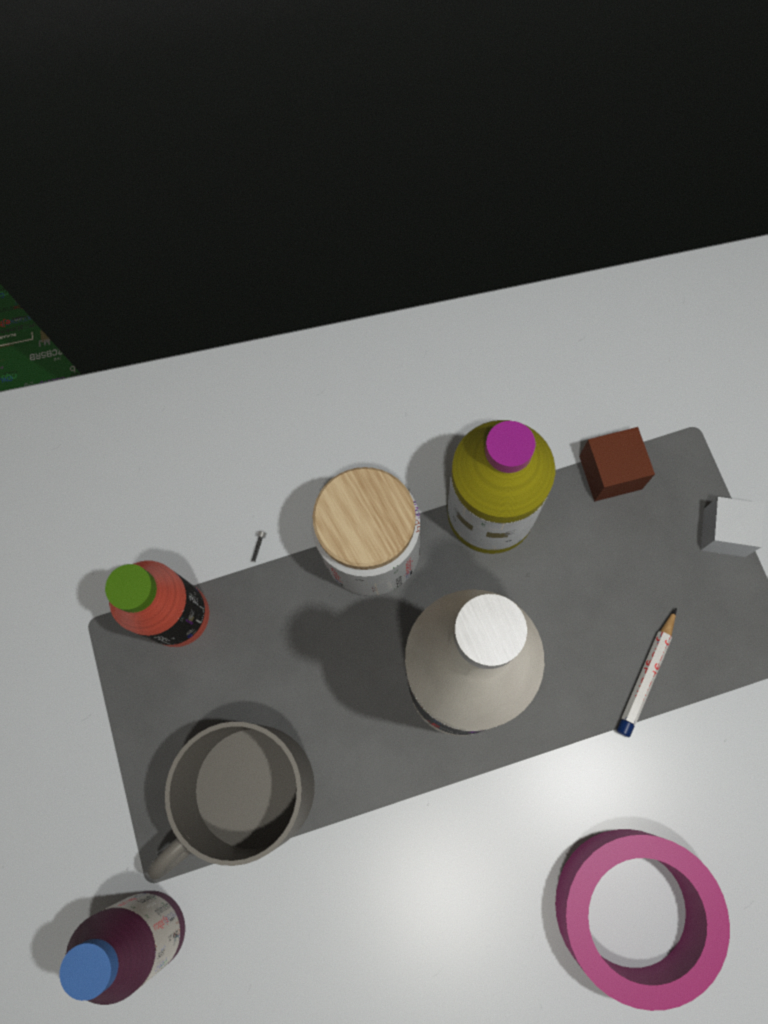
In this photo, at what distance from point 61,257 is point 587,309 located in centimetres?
55.6

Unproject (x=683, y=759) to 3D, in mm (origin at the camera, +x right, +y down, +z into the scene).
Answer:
(219, 181, 638)

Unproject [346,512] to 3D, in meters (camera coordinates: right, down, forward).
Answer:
(-0.025, 0.000, 0.591)

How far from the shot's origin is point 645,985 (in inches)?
21.93

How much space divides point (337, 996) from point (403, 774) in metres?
0.155

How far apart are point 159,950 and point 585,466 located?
457 millimetres

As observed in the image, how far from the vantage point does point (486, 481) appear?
56.3 cm

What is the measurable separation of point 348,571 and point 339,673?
104 mm

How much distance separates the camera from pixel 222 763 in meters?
0.645

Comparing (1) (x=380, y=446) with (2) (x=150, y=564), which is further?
(1) (x=380, y=446)

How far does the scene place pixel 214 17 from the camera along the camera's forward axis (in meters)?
0.679

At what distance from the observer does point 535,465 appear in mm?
562

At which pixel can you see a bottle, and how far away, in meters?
(498,485), 0.561 meters

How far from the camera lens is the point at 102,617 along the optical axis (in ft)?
2.237

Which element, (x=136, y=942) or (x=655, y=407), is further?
(x=655, y=407)

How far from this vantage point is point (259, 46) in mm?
715

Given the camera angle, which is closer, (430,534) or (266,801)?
(266,801)

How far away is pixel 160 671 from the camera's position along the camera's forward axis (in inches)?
26.33
